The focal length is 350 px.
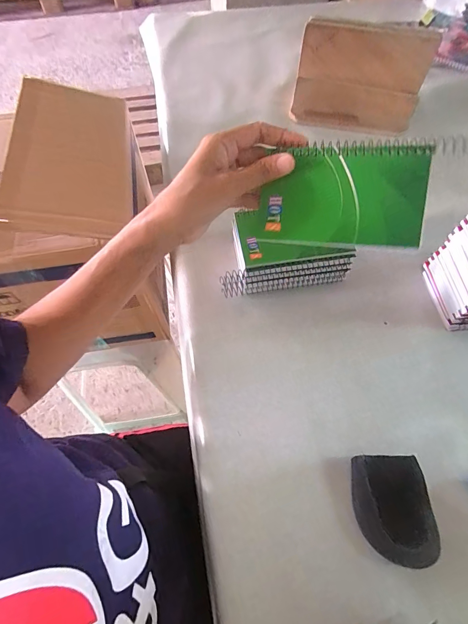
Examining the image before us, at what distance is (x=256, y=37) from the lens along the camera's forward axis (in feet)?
2.24

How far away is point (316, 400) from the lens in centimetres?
36.2

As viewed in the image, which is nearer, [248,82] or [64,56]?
[248,82]

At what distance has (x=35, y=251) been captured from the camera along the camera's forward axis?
41.1 centimetres

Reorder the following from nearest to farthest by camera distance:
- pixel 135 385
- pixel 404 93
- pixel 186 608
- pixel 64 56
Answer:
pixel 186 608 → pixel 404 93 → pixel 135 385 → pixel 64 56

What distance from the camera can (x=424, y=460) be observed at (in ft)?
1.10

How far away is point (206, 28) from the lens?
0.70 meters

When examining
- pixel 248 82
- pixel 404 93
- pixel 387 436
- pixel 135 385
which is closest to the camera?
pixel 387 436

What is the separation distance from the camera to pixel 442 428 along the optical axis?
347 millimetres

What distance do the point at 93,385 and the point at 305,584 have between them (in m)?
1.00

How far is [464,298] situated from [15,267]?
517 millimetres

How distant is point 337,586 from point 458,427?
18.9 cm

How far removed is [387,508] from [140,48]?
2353mm

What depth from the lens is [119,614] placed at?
0.26 metres

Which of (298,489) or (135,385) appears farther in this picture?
(135,385)

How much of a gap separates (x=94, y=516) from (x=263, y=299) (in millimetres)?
276

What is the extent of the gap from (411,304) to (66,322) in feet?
1.25

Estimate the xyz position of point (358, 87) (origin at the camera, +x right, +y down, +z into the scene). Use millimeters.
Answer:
(192, -347, 535)

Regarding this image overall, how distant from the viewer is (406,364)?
0.38 m

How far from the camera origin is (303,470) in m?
0.34

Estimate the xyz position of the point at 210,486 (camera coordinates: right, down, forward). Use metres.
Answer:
(-0.023, 0.170, 0.336)

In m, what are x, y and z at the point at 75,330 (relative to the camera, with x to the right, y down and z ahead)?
(-0.148, 0.018, 0.322)

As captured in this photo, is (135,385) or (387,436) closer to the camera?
(387,436)
